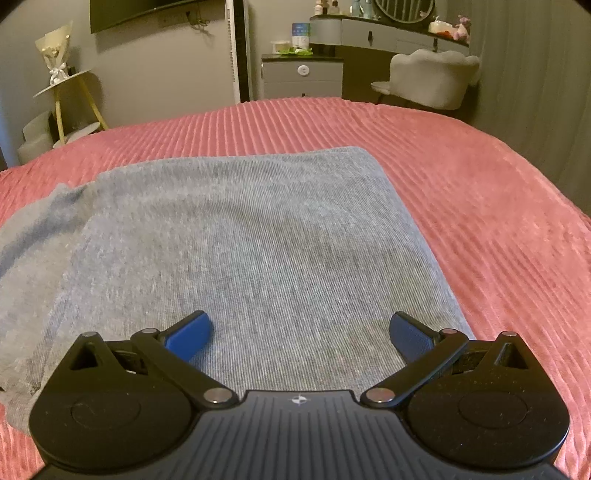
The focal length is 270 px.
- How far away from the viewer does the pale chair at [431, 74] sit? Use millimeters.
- About 964mm
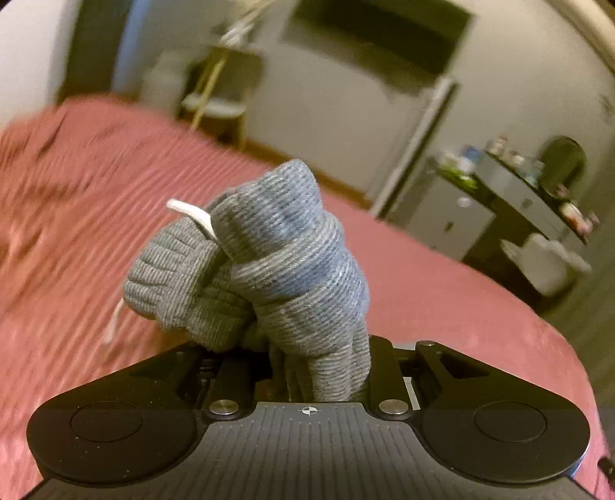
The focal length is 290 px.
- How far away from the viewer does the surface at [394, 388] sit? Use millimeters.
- About 67mm
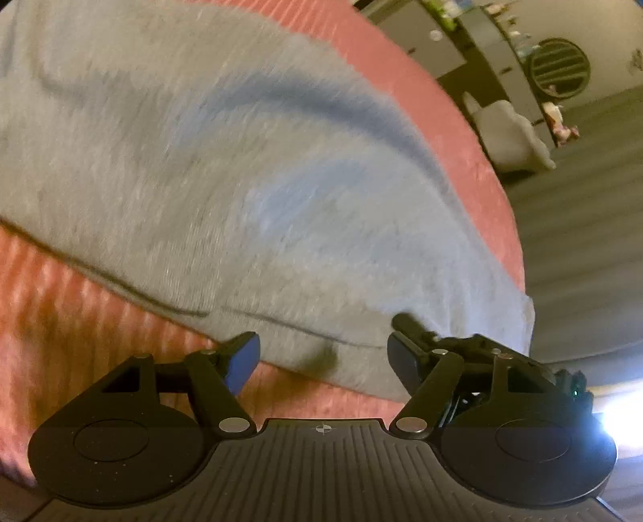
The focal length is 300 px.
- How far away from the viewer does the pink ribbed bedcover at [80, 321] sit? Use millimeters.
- About 92mm
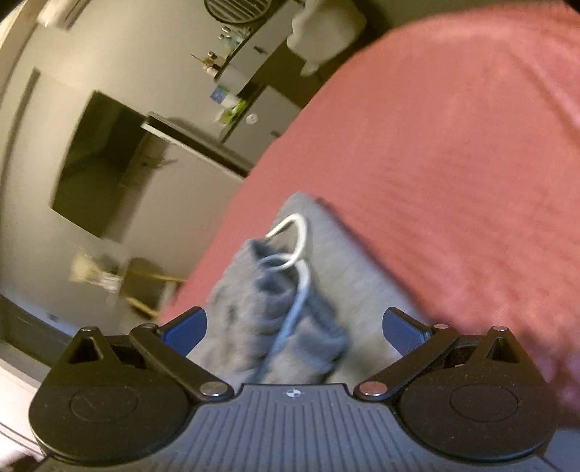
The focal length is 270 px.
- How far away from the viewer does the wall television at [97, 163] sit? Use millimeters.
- About 1455mm
